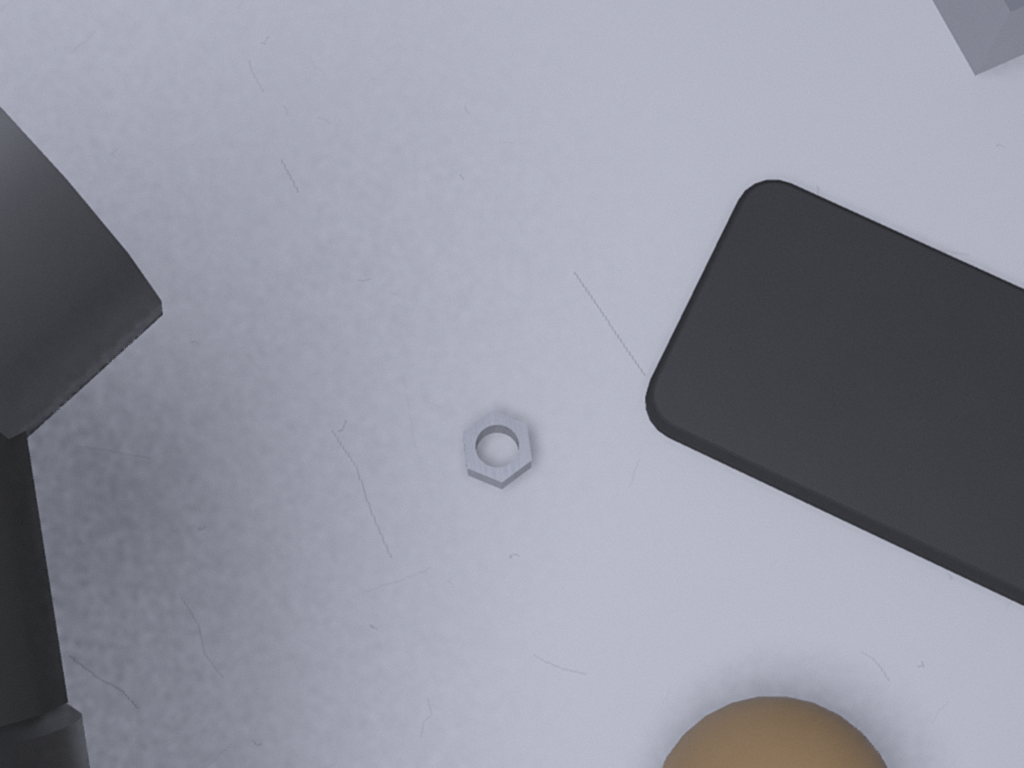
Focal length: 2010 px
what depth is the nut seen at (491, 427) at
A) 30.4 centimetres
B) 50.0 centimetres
B
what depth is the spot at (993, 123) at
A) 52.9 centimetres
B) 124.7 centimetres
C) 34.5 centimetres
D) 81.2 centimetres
A
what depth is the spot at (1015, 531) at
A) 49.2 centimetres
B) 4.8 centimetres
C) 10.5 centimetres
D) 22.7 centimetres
A
